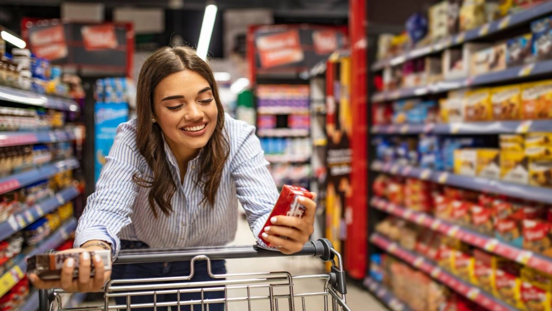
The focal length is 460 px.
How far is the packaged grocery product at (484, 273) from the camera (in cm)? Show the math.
Edge pixels: (475, 249), (493, 293)
True span ≈ 30.6 cm
Span in pixels = sqrt((493 - 475)^2 + (293 - 249)^2) = 48 px
Depth = focal length * true span / span in pixels = 460 * 30.6 / 48 = 293.2 cm
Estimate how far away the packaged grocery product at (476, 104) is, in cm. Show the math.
Edge pixels: (478, 88), (478, 121)
True span ≈ 21.1 cm
Span in pixels = 121 - 88 = 33 px
Depth = focal length * true span / span in pixels = 460 * 21.1 / 33 = 294.1 cm
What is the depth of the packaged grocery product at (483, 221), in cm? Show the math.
Edge pixels: (480, 205), (483, 233)
True span ≈ 18.1 cm
Span in pixels = sqrt((483 - 480)^2 + (233 - 205)^2) = 28 px
Depth = focal length * true span / span in pixels = 460 * 18.1 / 28 = 297.4 cm
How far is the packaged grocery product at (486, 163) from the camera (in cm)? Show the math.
Edge pixels: (488, 148), (488, 178)
True span ≈ 19.0 cm
Span in pixels = 178 - 148 = 30 px
Depth = focal length * true span / span in pixels = 460 * 19.0 / 30 = 291.3 cm
